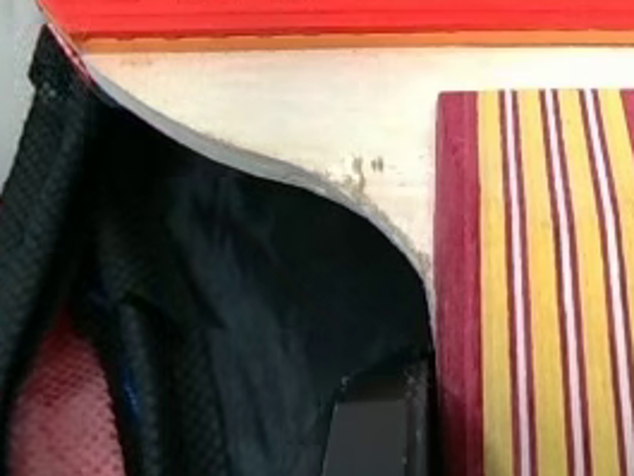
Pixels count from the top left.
[INFO] sensor-to-point at (568, 417) distance: 79 mm.
[INFO] sensor-to-striped wooden handle located at (570, 438) distance: 78 mm.
[INFO] sensor-to-point at (474, 187) distance: 97 mm.
[INFO] sensor-to-point at (556, 199) distance: 94 mm.
